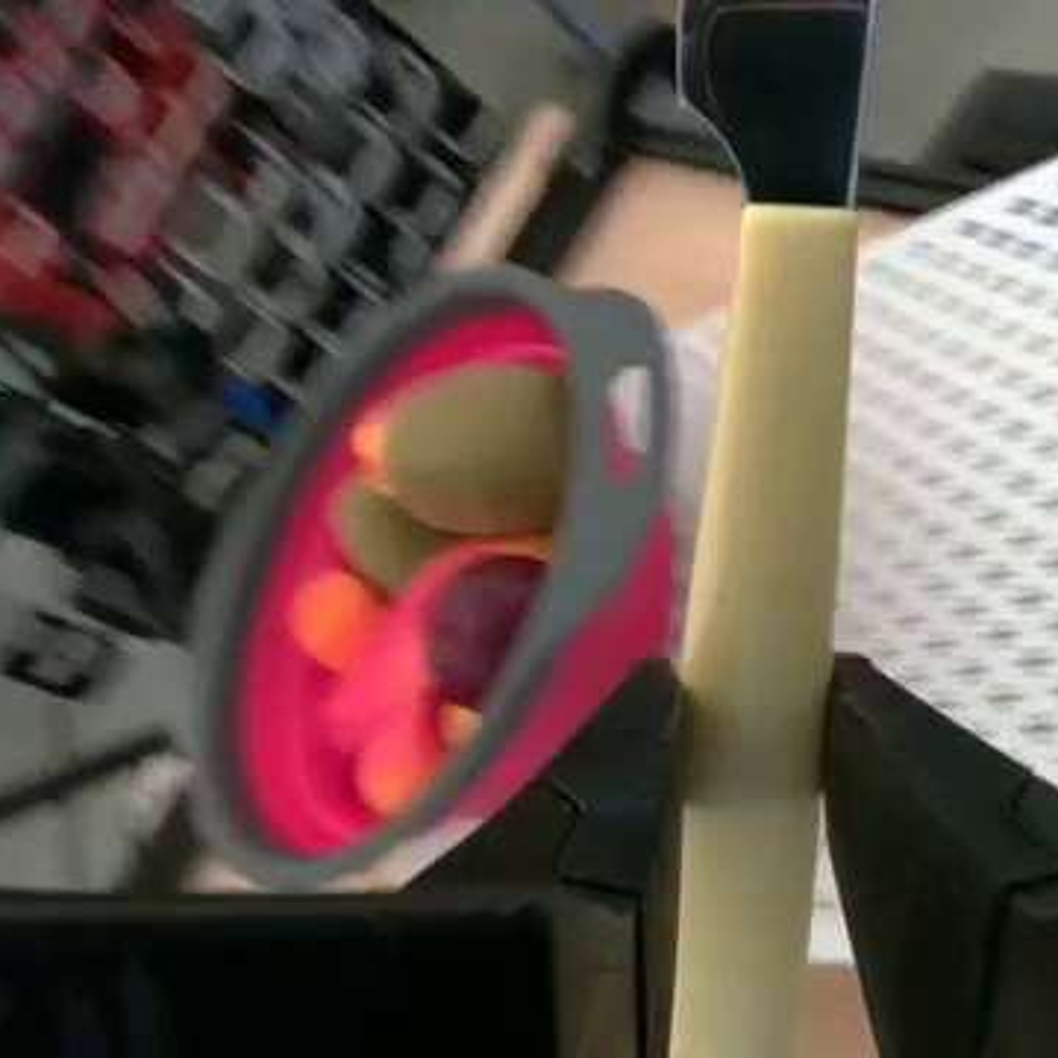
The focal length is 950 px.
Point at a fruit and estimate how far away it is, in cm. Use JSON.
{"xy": [480, 424], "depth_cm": 27.3}
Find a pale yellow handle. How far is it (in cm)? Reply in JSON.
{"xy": [759, 603], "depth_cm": 9.7}
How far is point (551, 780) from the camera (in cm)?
7.4
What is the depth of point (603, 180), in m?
0.669
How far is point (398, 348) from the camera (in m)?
0.354
